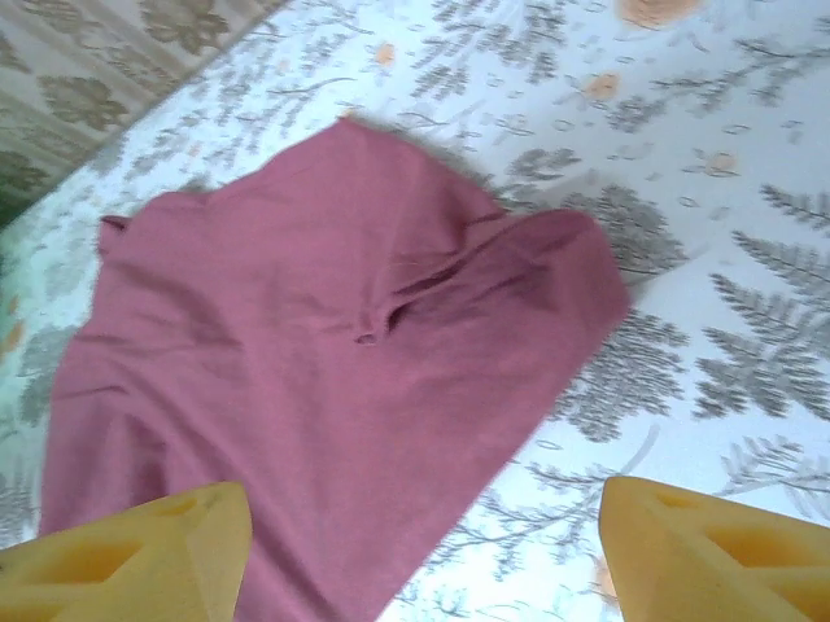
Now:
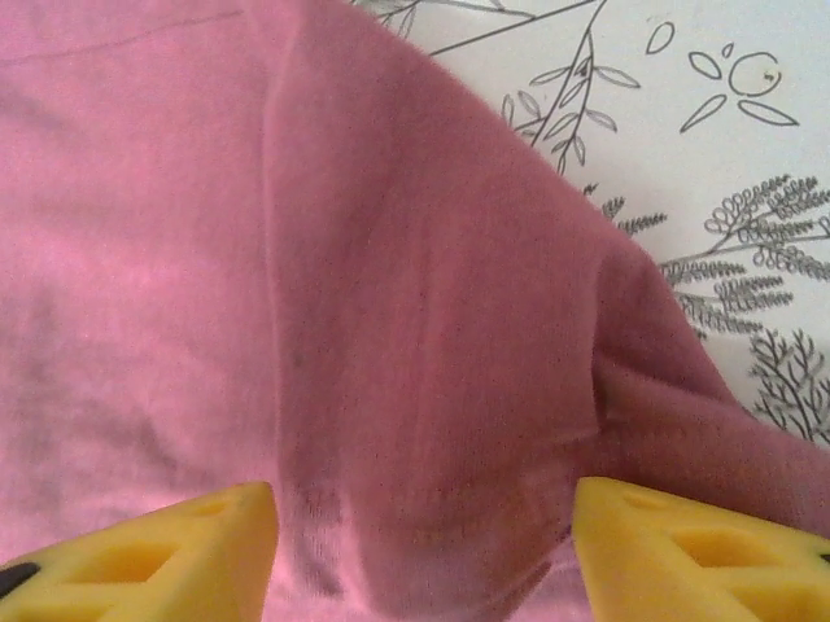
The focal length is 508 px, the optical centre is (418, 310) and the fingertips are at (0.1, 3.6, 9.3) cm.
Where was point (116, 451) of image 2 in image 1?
[300, 305]
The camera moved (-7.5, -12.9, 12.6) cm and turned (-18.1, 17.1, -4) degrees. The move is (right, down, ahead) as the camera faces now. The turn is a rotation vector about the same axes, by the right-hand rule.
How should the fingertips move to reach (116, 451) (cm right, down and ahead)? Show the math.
Same point in image 1: (300, 305)
Lens distortion: small
With the camera's turn undone = (300, 305) rotated by (18.1, -17.1, 4) degrees = (115, 109)
Parallax in y = 109 - 451 = -342 px
Pixels from centre = 109 - 310 = -201 px
Depth = (focal length * move down - pixels from centre * move ahead) / parallax = (508 * (-12.9) - (-201) * 12.6) / (-342) = (-6553.2 - (-2532.6)) / (-342) = -4020.6 / (-342) = 11.8 cm
Right of the camera = (x - centre x) * depth / focal length = (116 - 418) * 11.8 / 508 = -7.0 cm
Down from the camera = (y - centre y) * depth / focal length = (451 - 310) * 11.8 / 508 = 3.3 cm
Offset = (right, down, depth) - fingertips = (-7.0, 3.3, 11.8) - (0.1, 3.6, 9.3) = (-7.1, -0.3, 2.5) cm
Between the fingers? no
